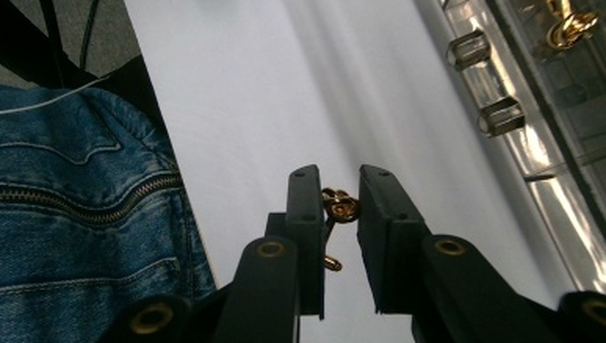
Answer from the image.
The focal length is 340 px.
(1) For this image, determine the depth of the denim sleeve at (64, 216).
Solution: 20.1 cm
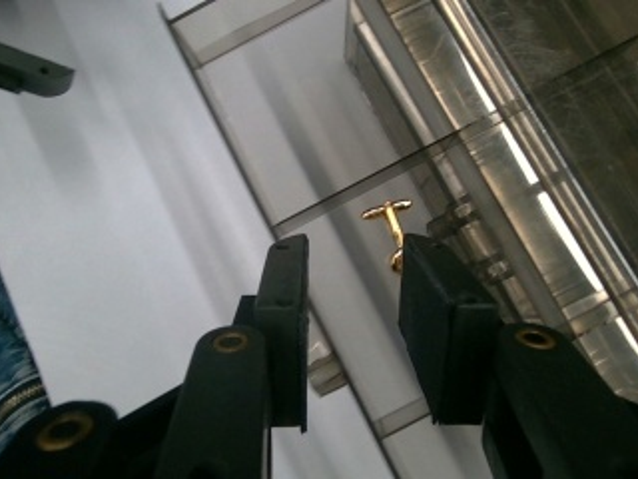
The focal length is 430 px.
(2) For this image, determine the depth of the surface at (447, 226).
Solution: 18.8 cm
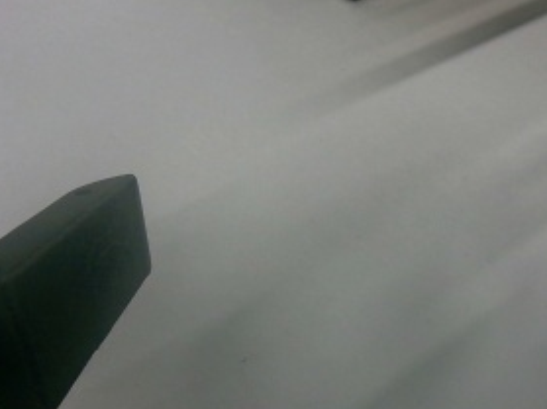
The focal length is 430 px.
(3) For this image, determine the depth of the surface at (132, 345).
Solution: 11.2 cm
